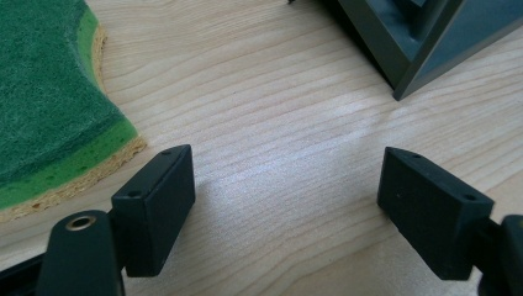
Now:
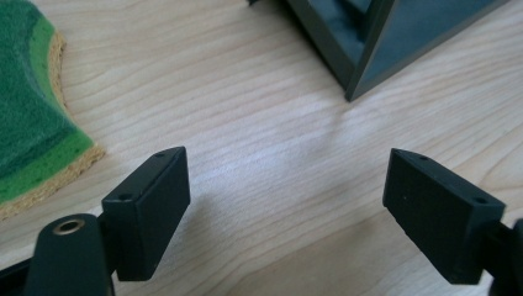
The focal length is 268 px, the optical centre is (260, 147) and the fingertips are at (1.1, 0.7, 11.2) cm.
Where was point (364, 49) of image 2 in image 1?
[423, 43]
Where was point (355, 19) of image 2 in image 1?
[407, 14]
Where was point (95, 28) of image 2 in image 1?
[135, 23]
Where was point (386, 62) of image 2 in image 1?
[440, 59]
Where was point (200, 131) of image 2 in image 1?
[244, 125]
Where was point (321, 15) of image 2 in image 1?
[373, 7]
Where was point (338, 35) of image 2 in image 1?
[390, 29]
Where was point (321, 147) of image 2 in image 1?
[370, 145]
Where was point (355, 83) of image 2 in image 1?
[409, 79]
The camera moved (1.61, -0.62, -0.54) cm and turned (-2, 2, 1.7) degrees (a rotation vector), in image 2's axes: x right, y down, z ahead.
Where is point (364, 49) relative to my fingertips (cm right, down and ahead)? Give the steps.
In image 1: (423, 43)
Lens distortion: small
Corrected for the turn = (423, 43) rotated by (2, -2, -1.7) degrees = (409, 30)
Disparity in x = 409 - 364 = 45 px
Pixels from centre = 409 - 260 = 149 px
Depth = (focal length * move right - pixels from centre * move ahead) / disparity = (268 * 1.61 - 149 * (-0.54)) / 45 = (431.48 - (-80.46)) / 45 = 511.94 / 45 = 11.4 cm
Right of the camera = (x - centre x) * depth / focal length = (364 - 260) * 11.4 / 268 = 4.4 cm
Down from the camera = (y - centre y) * depth / focal length = (49 - 147) * 11.4 / 268 = -4.2 cm
Offset = (right, down, depth) - fingertips = (4.4, -4.2, 11.4) - (1.1, 0.7, 11.2) = (3.3, -4.9, 0.2) cm
Between the fingers? no
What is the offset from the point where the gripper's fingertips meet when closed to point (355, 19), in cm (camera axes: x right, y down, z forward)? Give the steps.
In image 1: (407, 14)
Lens distortion: small
Corrected for the turn = (407, 14) rotated by (2, -2, -1.7) degrees = (393, 0)
Disparity in x = 393 - 355 = 38 px
Pixels from centre = 393 - 260 = 133 px
Depth = (focal length * move right - pixels from centre * move ahead) / disparity = (268 * 1.61 - 133 * (-0.54)) / 38 = (431.48 - (-71.82)) / 38 = 503.3 / 38 = 13.2 cm
Right of the camera: about 4.8 cm
Down from the camera: about -6.4 cm
Offset = (right, down, depth) - fingertips = (4.8, -6.4, 13.2) - (1.1, 0.7, 11.2) = (3.7, -7.1, 2.0) cm
Between the fingers? no
